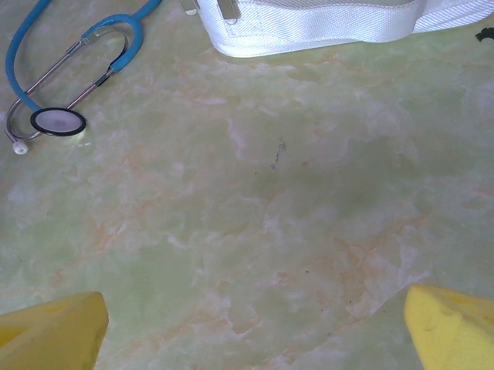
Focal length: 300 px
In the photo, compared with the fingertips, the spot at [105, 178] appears higher.
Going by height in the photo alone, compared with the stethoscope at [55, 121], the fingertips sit lower.
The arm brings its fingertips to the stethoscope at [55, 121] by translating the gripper 189 mm left, 8 mm up and 218 mm forward.
